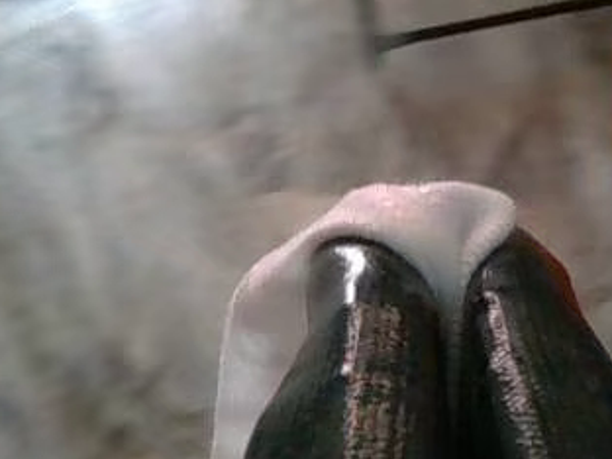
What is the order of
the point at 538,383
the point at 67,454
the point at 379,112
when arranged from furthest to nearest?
the point at 379,112
the point at 67,454
the point at 538,383

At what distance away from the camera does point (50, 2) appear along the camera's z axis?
1.198 m

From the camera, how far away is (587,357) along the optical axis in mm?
67

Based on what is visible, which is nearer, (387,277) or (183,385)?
(387,277)

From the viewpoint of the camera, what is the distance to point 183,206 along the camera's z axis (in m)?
0.967

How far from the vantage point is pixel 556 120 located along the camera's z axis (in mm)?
1006

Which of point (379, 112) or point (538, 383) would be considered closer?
point (538, 383)

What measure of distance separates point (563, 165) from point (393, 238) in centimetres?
93.9

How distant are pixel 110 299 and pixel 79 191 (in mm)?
158

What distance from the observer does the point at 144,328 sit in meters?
0.889

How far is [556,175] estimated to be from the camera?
0.955 m

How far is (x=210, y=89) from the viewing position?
1.075 metres

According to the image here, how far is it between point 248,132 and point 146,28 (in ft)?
0.840

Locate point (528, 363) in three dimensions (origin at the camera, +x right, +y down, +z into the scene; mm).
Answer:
(19, 11, 66)

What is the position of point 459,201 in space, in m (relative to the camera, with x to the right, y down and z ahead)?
(0.017, -0.003, 0.087)

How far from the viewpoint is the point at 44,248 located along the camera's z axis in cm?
95.2

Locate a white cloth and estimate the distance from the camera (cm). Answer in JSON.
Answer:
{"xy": [397, 220], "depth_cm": 8.4}

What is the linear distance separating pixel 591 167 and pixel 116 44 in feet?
2.194
